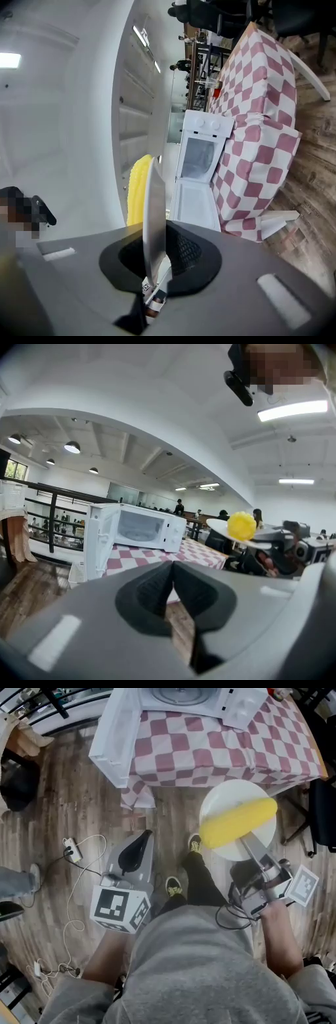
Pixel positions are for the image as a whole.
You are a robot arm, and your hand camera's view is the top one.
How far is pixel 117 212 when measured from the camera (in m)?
2.227

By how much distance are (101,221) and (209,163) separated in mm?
3520

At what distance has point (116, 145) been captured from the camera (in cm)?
165.6

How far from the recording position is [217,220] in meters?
0.440

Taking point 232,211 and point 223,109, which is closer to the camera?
point 232,211

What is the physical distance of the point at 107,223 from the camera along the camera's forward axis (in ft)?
8.331

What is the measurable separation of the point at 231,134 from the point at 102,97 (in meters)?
1.917

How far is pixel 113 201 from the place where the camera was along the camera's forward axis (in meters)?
2.073

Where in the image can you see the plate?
(154, 210)

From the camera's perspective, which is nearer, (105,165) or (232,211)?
(232,211)

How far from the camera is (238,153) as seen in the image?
1.290 feet

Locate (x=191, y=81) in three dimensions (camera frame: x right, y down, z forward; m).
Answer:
(0.317, -1.104, 1.030)

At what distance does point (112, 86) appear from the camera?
3.876 feet

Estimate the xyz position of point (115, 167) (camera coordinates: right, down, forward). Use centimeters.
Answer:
(-100.5, -0.9, 174.4)

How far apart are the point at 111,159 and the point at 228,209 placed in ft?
6.088

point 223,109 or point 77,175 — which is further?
point 77,175

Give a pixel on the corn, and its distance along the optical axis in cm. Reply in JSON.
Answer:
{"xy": [137, 190], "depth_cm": 10.6}

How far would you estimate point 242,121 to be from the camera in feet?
1.185

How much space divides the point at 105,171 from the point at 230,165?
205.4 centimetres
